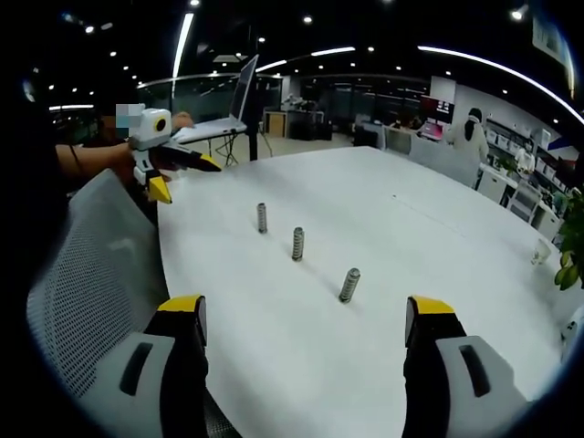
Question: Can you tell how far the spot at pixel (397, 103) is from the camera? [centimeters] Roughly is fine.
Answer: Roughly 388 cm.

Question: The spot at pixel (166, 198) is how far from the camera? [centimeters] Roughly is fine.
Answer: Roughly 20 cm.

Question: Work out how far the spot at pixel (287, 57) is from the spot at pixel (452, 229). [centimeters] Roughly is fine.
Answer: Roughly 652 cm.

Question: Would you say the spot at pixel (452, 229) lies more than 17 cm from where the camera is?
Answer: Yep.

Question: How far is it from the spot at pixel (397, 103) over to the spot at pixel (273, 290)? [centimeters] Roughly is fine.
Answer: Roughly 538 cm.

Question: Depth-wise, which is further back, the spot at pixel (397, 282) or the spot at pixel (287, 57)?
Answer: The spot at pixel (287, 57).

